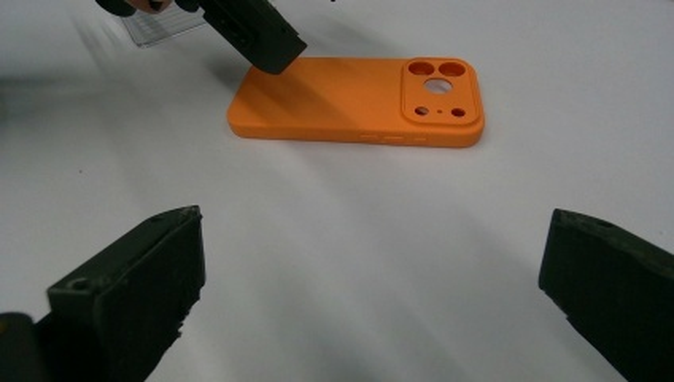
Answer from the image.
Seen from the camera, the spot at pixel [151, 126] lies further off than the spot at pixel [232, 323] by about 0.085 m.
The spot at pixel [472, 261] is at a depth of 0.151 m.
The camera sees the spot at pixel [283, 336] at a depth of 0.138 m.
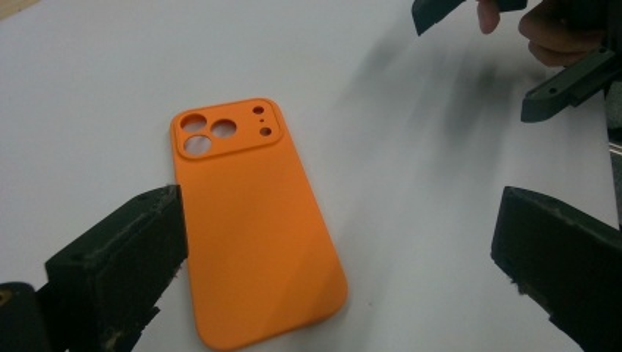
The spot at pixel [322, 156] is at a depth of 0.212 m.
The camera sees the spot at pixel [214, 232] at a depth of 0.164 m.
